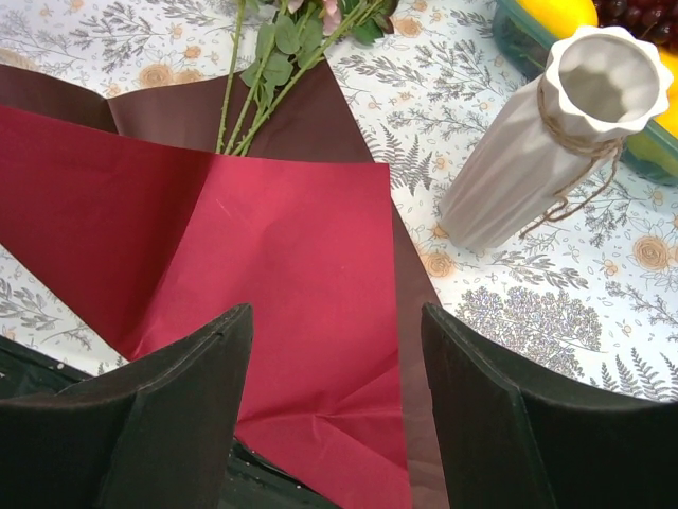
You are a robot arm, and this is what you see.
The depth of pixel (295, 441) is 38.0 centimetres.
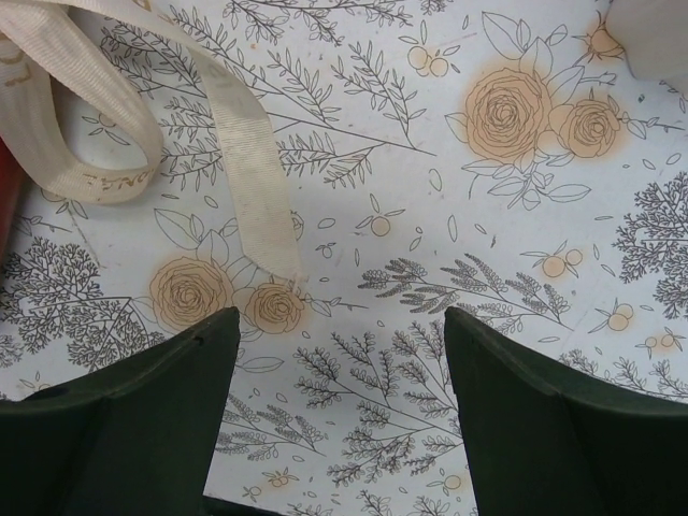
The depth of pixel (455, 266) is 20.6 centimetres.
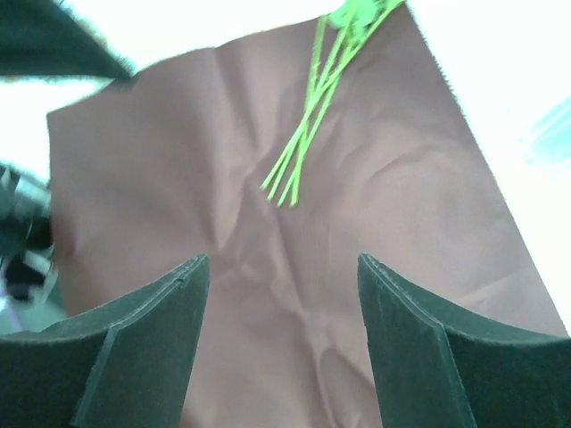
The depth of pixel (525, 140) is 38.8 centimetres.
